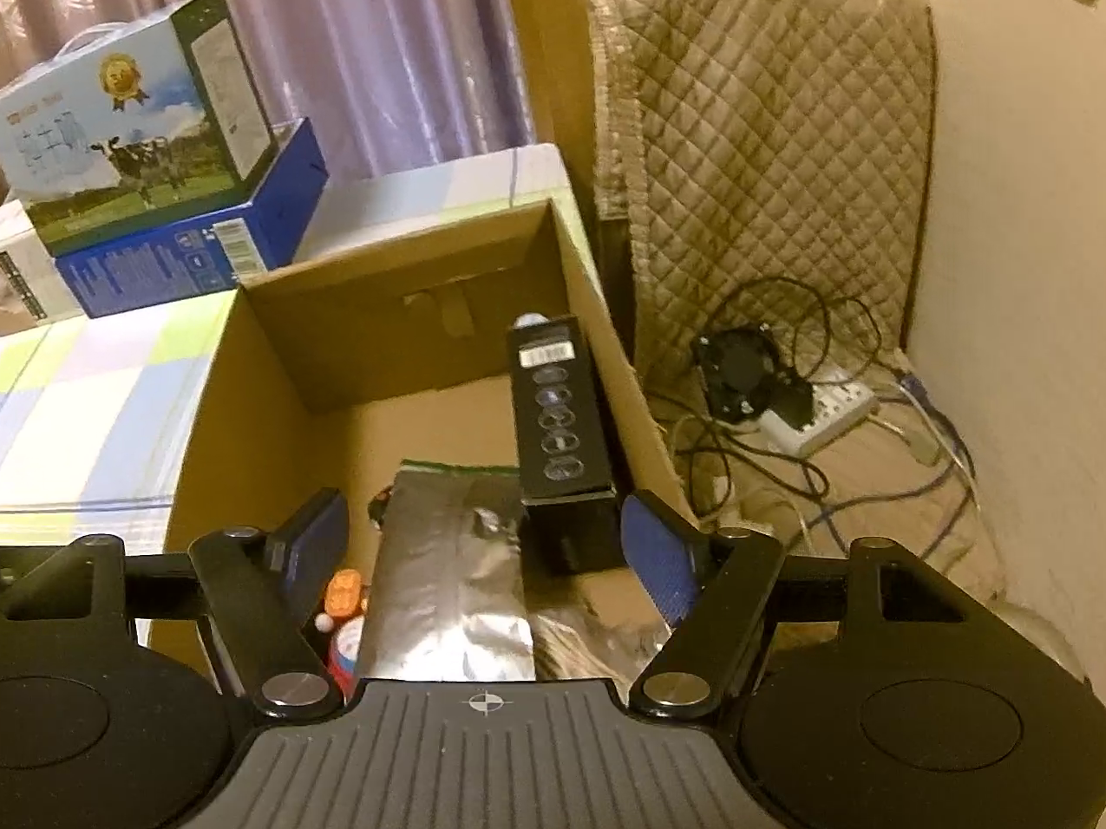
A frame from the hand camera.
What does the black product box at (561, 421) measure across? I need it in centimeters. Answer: ~4.4 centimeters.
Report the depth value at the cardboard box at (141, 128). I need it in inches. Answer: ~20.8 inches.
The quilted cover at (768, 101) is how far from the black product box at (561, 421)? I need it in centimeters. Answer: ~51.9 centimeters.
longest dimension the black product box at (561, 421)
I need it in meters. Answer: ~0.145 meters.
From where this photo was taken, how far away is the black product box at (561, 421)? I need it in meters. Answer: ~0.326 meters.
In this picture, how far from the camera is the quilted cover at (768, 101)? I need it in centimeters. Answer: ~63.5 centimeters.
